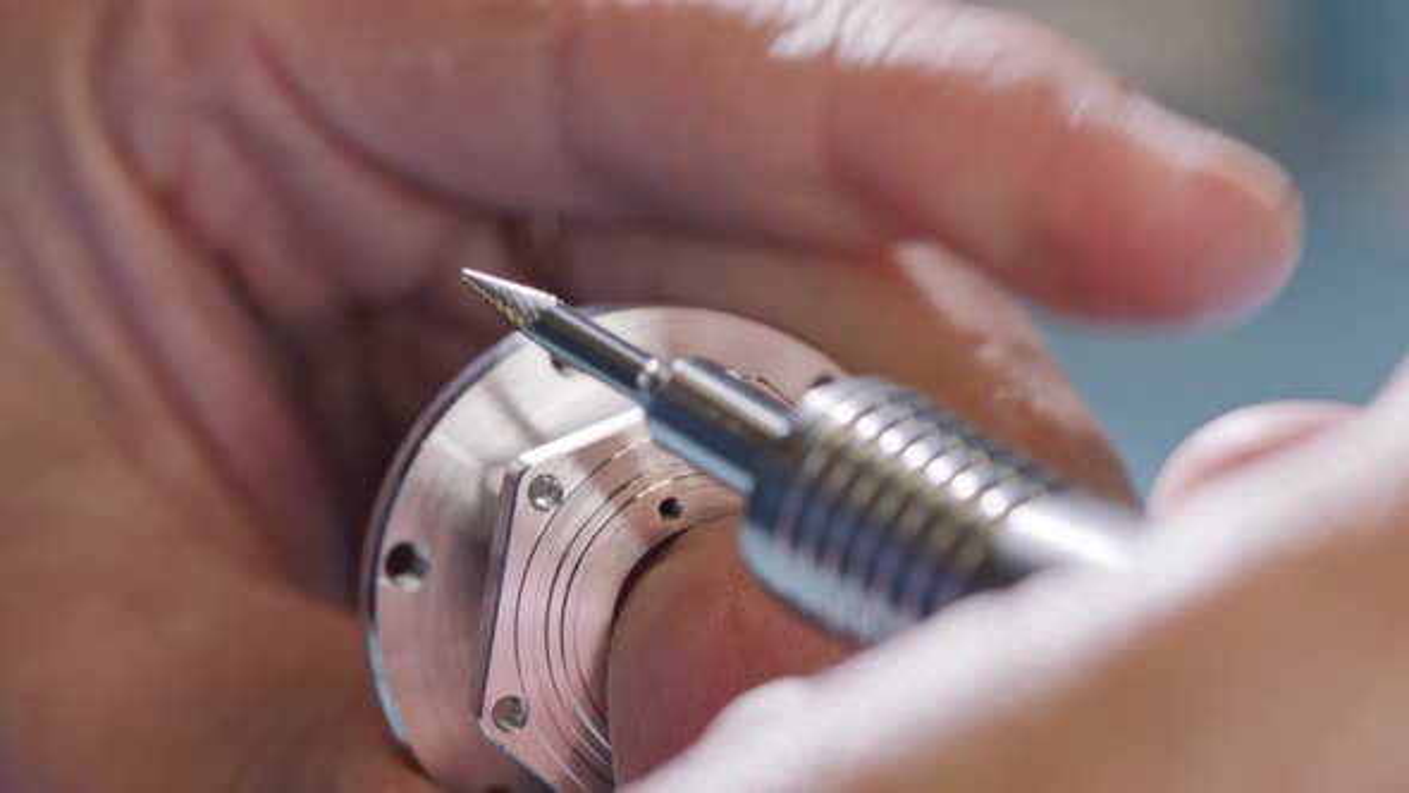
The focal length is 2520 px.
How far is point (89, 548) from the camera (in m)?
0.271
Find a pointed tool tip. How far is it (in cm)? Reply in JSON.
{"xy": [509, 297], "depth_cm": 18.6}
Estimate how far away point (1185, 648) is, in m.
0.139
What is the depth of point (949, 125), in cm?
21.5
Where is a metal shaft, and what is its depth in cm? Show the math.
Pixel: (844, 481)
Edges: (466, 280), (1116, 567)
Span in the image = sqrt((1116 - 466)^2 + (567 - 280)^2) = 711 px
Real span: about 4.5 cm
Distance from the camera = focal length * real span / span in the image = 2520 * 4.5 / 711 = 15.9 cm
